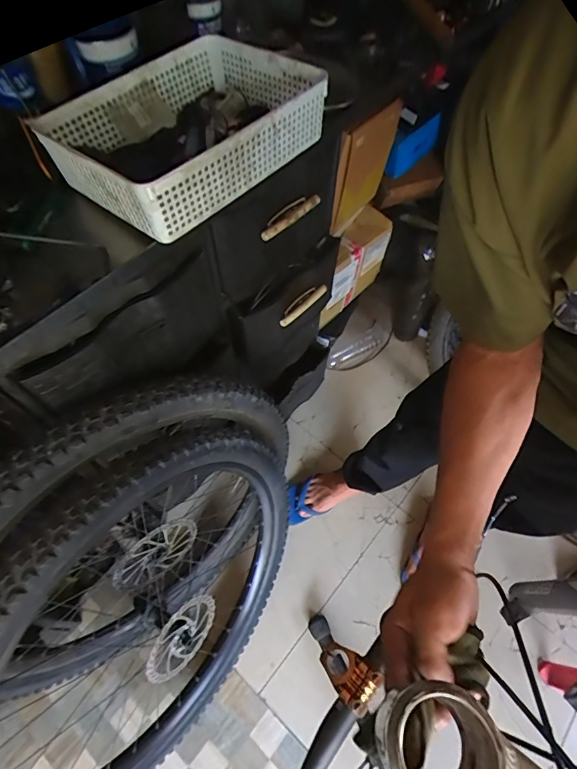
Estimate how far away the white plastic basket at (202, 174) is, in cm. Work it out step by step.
Edge pixels: (76, 191), (323, 69)
Physical size ≈ 39.3 cm
Size in pixels = √((323 − 76)² + (191 − 69)²) = 275 px
Focal length ≈ 420 px
Depth = focal length × physical size ÷ size in pixels = 420 × 39.3 ÷ 275 = 60.0 cm
